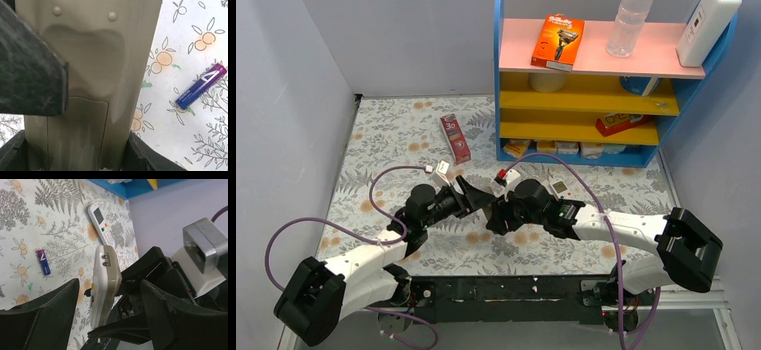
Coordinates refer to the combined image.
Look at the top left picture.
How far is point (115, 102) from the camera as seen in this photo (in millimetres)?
104

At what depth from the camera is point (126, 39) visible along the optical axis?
89mm

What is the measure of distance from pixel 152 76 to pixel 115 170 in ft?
0.379

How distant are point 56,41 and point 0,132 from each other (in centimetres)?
21.3

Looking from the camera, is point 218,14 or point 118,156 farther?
point 218,14

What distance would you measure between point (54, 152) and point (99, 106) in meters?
0.033

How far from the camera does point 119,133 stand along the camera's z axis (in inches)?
4.53

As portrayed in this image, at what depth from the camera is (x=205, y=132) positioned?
8.41 inches

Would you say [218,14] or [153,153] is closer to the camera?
[153,153]

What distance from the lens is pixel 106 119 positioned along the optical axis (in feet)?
0.353

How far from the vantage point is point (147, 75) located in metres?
0.229

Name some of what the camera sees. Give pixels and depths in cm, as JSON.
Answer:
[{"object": "slim beige plastic remote control", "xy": [86, 60], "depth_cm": 9.2}]

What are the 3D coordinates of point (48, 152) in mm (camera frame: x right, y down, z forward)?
(-30, 31, 117)

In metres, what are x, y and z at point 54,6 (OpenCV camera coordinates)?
(-0.019, -0.024, 0.080)

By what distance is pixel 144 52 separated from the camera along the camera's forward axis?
0.098 metres

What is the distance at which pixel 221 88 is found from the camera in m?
0.214

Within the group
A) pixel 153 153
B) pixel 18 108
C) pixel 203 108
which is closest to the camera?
pixel 18 108
